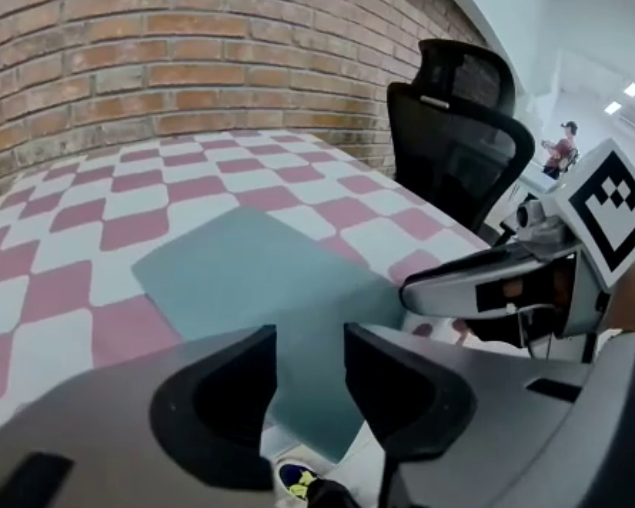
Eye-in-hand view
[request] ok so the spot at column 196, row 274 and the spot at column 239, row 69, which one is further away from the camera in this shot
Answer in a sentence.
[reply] Comparing the spot at column 196, row 274 with the spot at column 239, row 69, the object at greater depth is the spot at column 239, row 69.
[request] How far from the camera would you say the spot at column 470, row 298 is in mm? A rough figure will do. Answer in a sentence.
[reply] From the lens, the spot at column 470, row 298 is about 132 mm away.
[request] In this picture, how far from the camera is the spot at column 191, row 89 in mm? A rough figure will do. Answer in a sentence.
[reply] The z-distance from the camera to the spot at column 191, row 89 is 366 mm.
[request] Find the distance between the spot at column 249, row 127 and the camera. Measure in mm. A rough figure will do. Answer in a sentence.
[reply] The spot at column 249, row 127 lies at roughly 512 mm from the camera.
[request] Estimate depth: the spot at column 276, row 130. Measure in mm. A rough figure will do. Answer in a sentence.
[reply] The camera depth at the spot at column 276, row 130 is 561 mm.
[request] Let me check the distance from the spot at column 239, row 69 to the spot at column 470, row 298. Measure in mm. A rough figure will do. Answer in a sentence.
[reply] The vector from the spot at column 239, row 69 to the spot at column 470, row 298 has a length of 618 mm.
